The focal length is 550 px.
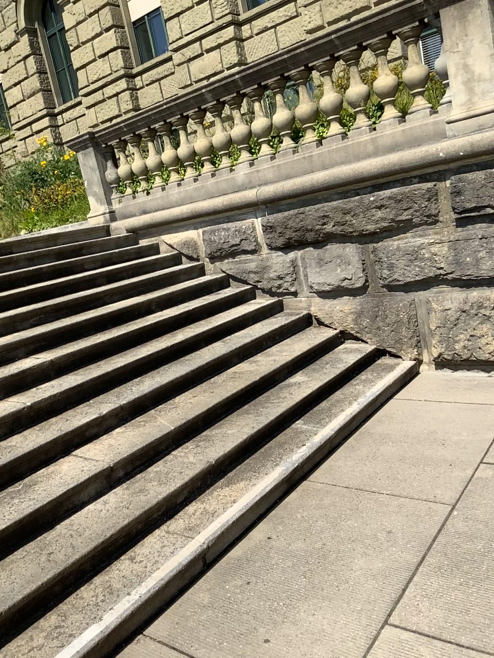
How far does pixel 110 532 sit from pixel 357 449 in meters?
1.61

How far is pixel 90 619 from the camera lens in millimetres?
2197

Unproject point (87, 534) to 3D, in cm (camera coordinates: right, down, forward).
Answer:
(-73, 98, 252)

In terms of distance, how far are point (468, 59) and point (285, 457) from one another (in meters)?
3.06

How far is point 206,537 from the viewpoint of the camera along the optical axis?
2.58 m

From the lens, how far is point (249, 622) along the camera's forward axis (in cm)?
216

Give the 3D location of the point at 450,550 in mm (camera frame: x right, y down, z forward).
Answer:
(873, 975, 2338)

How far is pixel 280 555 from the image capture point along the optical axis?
255 cm

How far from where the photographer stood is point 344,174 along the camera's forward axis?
4633mm

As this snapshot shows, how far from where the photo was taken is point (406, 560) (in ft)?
7.64

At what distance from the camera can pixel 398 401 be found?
409 centimetres

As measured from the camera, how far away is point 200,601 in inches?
91.7

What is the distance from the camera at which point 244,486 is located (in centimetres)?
299

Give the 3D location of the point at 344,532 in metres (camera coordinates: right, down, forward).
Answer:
(0.47, 1.01, 2.62)

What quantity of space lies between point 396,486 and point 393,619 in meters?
0.98

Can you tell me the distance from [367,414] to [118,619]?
234 cm
